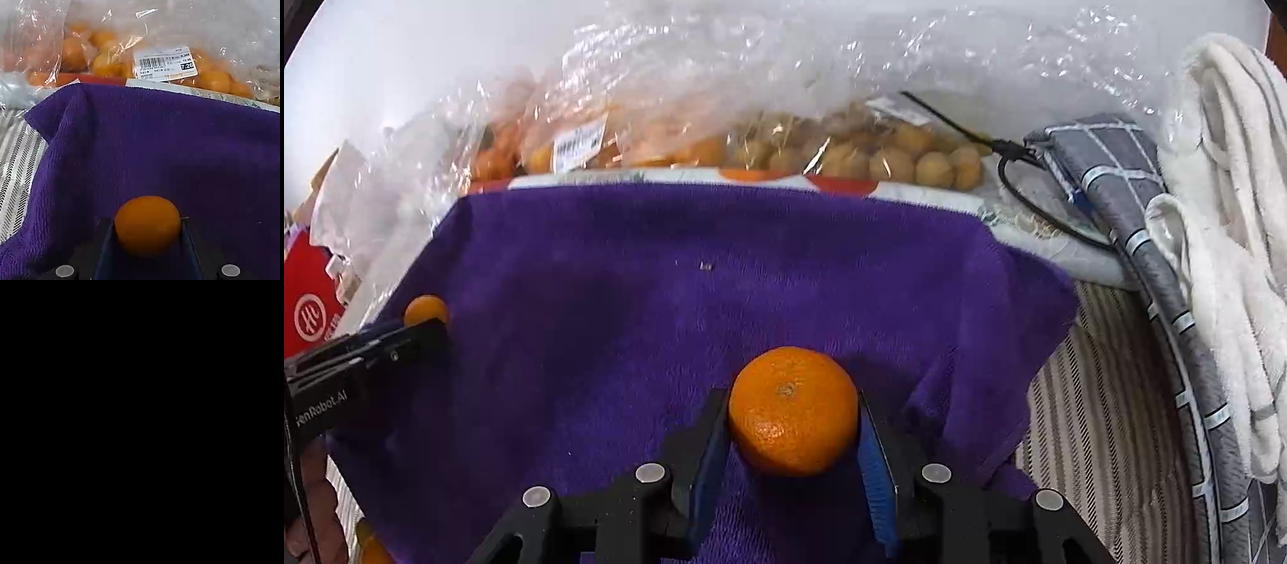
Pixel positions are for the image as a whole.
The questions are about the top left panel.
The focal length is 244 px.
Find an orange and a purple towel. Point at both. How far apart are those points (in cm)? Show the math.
Orange: pixel (148, 225), depth ≈ 10.5 cm
Purple towel: pixel (229, 165), depth ≈ 18.3 cm
Gap in the image plane ≈ 6.9 cm
Depth gap = 18.3 - 10.5 = 7.8 cm
Total distance = √(gap in the image plane² + depth gap²) = √(6.9² + 7.8²) = 10.4 cm
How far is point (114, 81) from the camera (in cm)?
17.8
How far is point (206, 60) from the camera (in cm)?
22.4
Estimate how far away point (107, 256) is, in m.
0.089
